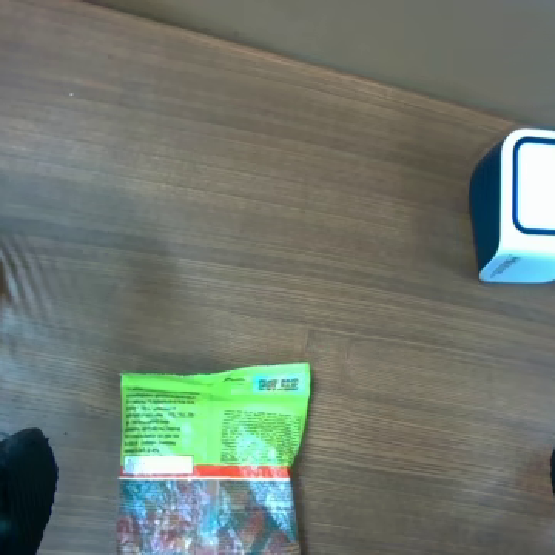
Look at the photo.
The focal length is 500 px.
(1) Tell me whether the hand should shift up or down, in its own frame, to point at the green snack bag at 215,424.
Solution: down
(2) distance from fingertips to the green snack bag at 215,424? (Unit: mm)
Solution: about 284 millimetres
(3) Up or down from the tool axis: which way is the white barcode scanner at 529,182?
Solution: down
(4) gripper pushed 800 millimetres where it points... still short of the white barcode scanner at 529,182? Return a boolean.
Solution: false
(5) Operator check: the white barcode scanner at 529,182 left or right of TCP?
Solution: right
